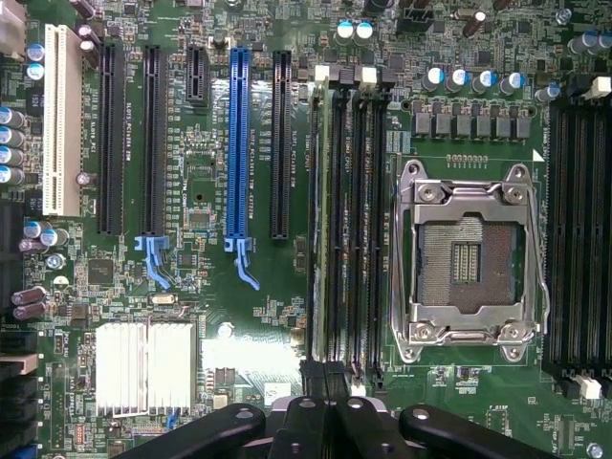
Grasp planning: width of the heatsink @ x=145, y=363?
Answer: Something like 4.6 centimeters.
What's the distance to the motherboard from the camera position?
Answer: Maybe 18.8 centimeters.
